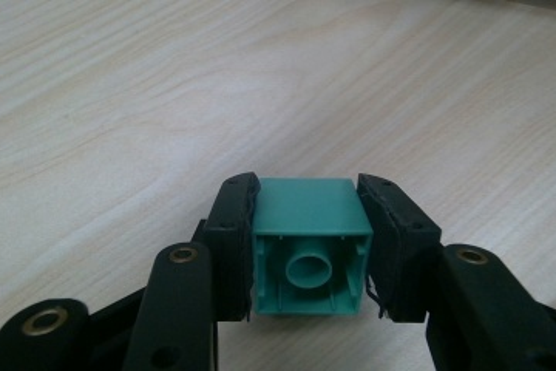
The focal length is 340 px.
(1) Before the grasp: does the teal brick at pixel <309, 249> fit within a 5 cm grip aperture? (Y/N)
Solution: Y
